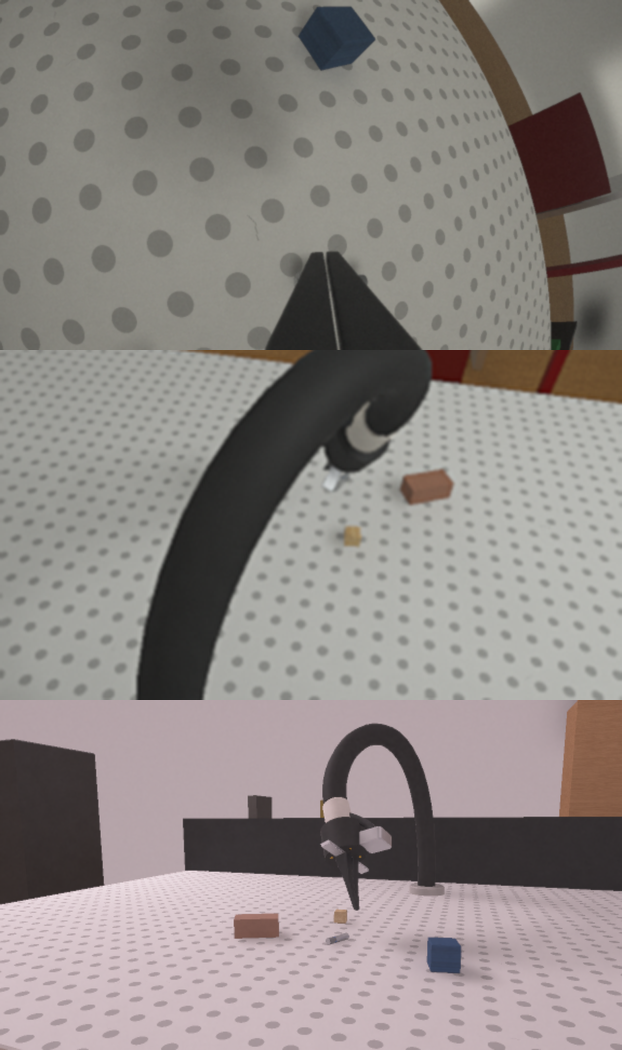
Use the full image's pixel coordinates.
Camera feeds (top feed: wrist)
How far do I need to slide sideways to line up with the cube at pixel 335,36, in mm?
right by 14
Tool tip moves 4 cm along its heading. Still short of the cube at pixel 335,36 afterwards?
yep
